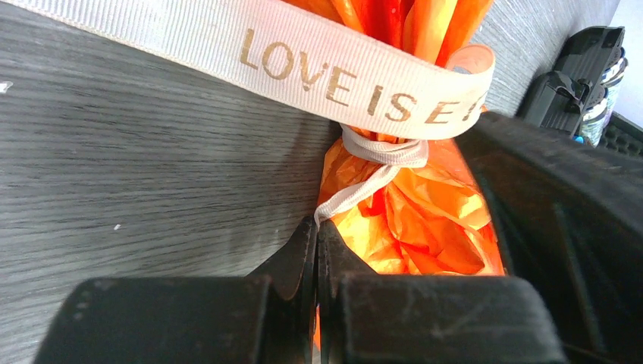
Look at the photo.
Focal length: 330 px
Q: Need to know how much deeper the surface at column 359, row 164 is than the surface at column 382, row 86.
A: about 5 centimetres
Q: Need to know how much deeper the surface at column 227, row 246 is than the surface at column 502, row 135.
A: about 4 centimetres
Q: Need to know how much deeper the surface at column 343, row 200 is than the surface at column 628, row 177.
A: about 5 centimetres
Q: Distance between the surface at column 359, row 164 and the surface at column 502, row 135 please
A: about 6 centimetres
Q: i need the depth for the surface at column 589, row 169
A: about 9 centimetres
